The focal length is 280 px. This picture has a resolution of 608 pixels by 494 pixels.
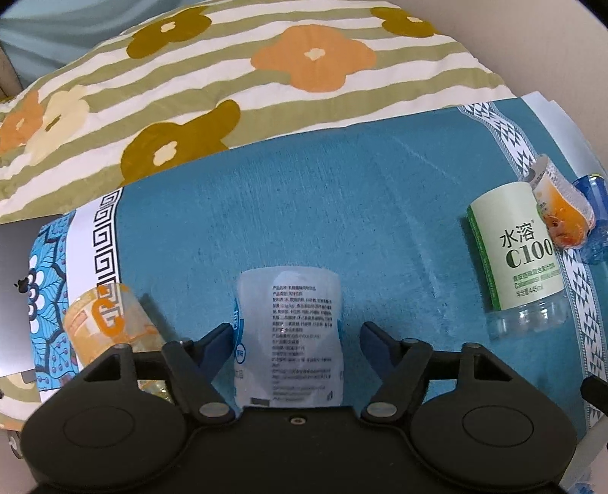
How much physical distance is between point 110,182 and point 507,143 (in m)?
0.629

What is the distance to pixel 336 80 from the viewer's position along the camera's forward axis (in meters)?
0.495

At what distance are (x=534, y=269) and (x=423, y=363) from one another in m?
0.128

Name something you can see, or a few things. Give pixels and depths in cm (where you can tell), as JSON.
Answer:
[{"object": "grey laptop", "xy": [15, 292]}, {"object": "white-labelled cup", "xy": [288, 334], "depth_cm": 12.0}, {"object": "yellow cup", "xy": [110, 323], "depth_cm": 13.2}, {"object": "flowered striped bedspread", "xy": [265, 76], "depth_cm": 49.3}]

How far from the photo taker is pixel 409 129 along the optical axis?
23.7cm

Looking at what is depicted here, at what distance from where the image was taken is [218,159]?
0.229m

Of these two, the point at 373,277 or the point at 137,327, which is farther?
the point at 373,277

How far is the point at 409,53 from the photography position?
0.507 m

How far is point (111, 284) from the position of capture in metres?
0.148

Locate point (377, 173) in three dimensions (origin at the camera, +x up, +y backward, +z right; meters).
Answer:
(0.074, -0.219, 0.065)

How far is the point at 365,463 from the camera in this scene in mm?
44

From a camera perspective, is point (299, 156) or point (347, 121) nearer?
point (299, 156)

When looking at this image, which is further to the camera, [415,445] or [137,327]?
[137,327]

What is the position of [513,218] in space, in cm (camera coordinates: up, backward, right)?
(3.0, -14.8, 14.4)

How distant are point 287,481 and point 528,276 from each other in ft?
0.600

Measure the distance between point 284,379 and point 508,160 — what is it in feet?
0.998

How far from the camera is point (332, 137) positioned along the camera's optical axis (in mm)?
232

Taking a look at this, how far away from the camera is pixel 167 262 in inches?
7.77
